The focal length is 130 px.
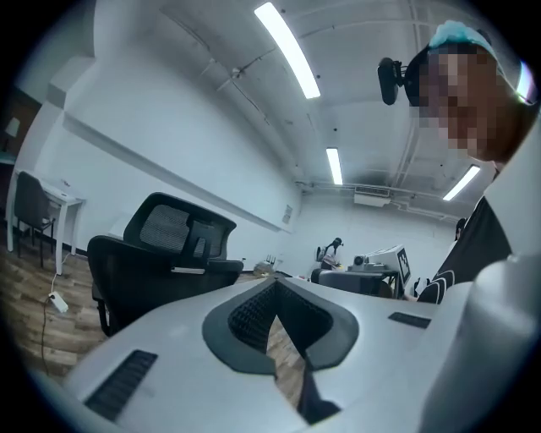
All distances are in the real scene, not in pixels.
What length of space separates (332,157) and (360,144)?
30.92 inches

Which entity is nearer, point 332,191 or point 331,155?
point 331,155

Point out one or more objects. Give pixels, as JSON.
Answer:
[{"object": "chair", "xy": [161, 262]}]

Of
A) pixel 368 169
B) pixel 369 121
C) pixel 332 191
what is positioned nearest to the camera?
pixel 369 121

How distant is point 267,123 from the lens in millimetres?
2038

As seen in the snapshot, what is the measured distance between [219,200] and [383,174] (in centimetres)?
370.8

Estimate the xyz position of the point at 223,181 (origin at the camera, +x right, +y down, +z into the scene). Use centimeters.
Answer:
(-83.1, -59.4, 206.5)

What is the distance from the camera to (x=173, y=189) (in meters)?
1.529

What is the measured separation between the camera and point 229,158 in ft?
6.724

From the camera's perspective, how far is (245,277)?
279.0 centimetres

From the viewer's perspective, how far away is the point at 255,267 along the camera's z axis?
325.6cm

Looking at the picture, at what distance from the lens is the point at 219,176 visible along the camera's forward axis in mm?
1987

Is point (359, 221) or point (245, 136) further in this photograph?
point (359, 221)

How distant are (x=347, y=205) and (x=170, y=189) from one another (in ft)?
14.032

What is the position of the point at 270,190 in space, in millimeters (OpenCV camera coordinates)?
(-31, -616, 3056)

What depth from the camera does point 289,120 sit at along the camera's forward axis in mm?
2128

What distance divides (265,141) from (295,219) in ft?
8.638

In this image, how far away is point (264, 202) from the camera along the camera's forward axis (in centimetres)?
295.8
